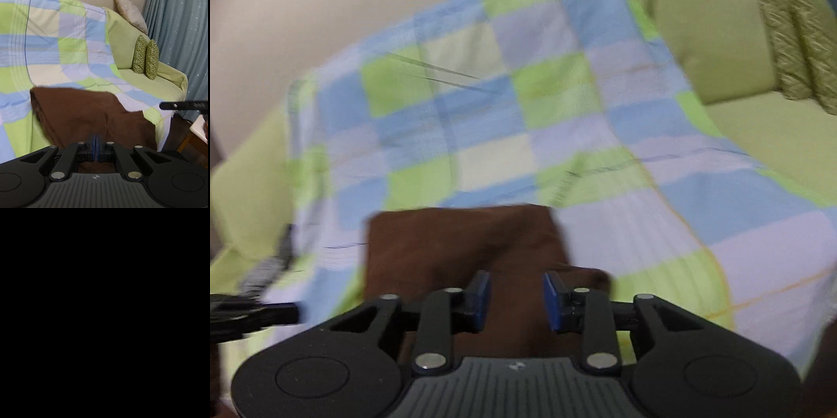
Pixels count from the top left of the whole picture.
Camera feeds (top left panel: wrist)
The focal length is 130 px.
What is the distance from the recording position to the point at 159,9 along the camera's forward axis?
125.5cm

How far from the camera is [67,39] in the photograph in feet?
1.957

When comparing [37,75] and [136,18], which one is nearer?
[37,75]

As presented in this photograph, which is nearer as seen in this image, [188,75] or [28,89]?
[28,89]

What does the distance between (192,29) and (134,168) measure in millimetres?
1822

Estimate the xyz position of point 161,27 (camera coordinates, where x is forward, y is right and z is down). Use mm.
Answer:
(1369, 760, -1003)

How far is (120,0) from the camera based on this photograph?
39.80 inches

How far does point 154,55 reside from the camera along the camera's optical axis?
3.553ft

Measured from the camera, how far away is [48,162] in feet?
0.234

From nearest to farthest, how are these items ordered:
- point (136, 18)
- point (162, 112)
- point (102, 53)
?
point (162, 112), point (102, 53), point (136, 18)

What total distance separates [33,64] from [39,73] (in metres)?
0.050

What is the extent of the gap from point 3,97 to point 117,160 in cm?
40.6

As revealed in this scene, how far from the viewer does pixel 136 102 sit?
1.754 feet

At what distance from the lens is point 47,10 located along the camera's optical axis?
1.508 feet

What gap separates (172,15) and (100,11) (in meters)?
1.195

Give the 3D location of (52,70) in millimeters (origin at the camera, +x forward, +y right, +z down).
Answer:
(551, -236, -155)

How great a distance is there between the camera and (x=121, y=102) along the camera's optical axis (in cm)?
49.8
